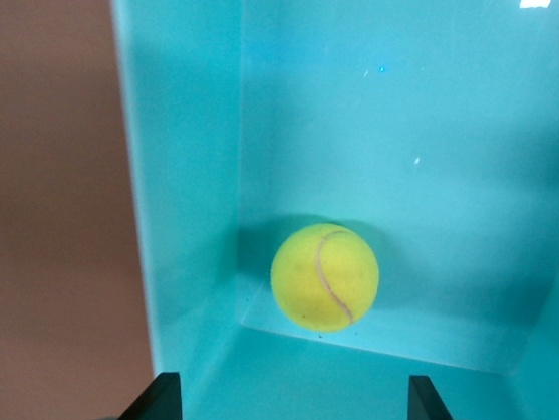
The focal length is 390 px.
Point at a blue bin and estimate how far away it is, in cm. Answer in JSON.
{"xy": [451, 151], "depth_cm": 22.2}
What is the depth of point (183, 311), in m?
0.216
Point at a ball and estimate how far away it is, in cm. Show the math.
Location: (326, 277)
Endpoints: (286, 239), (363, 316)
Span in pixels = √((363 - 286)² + (316 - 239)²) = 109 px
True span ≈ 6.0 cm
Distance = focal length × true span / span in pixels = 390 × 6.0 / 109 = 21.5 cm
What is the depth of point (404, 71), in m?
0.207
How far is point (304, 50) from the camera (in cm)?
20.9
